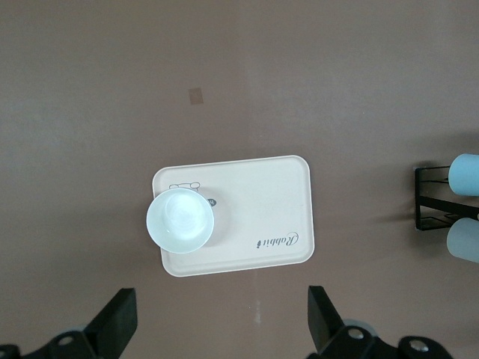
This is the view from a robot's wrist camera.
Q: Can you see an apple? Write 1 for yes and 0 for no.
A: 0
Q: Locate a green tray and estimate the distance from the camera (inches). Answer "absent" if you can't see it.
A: absent
Q: Could you tell me how far to the left or right the white bowl at (179, 221) is from the fingers in inches? Tell me briefly. Answer "absent" if you can't see it.
A: That's 4.3 inches to the left.
